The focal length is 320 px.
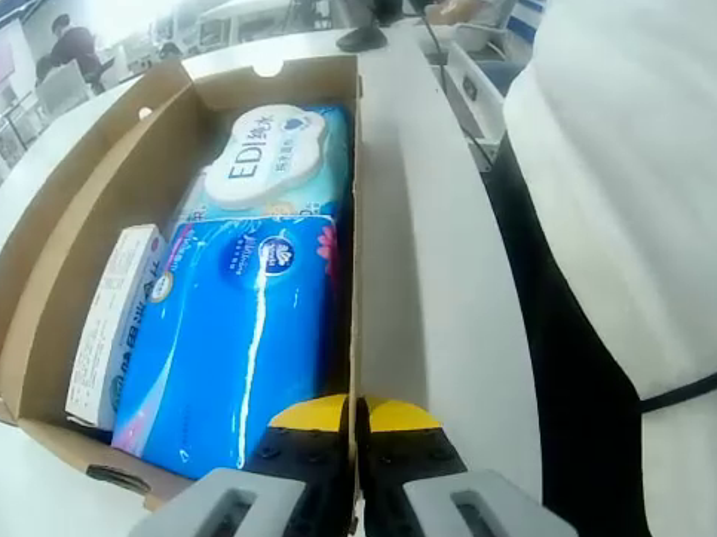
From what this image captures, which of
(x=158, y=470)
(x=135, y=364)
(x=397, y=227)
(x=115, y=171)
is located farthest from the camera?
(x=397, y=227)

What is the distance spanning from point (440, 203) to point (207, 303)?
0.592 ft

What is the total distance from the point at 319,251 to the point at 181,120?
178 millimetres

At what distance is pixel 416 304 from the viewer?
188 millimetres

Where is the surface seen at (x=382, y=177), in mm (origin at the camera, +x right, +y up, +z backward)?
(20, 75, -252)

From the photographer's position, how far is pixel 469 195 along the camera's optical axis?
9.34 inches

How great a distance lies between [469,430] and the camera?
0.143 meters

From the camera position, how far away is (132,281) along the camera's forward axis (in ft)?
0.422

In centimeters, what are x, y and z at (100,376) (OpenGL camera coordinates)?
(-11.6, -5.0, -10.0)

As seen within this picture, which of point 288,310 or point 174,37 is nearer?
point 288,310

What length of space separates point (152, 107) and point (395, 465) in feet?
1.002

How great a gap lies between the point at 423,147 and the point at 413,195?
0.068 meters

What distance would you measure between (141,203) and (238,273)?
106mm

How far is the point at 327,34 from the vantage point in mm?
523

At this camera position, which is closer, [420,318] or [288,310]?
[288,310]

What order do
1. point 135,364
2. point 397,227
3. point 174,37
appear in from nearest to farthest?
1. point 135,364
2. point 397,227
3. point 174,37

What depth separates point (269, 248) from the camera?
0.140 metres

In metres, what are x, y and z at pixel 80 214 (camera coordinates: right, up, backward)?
(-0.161, 0.030, -0.127)

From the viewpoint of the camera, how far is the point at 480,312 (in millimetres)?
182

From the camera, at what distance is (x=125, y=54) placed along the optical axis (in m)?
2.320

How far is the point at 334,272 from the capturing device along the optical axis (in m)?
0.145

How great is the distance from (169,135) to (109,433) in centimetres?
20.5

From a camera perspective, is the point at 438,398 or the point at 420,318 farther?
the point at 420,318
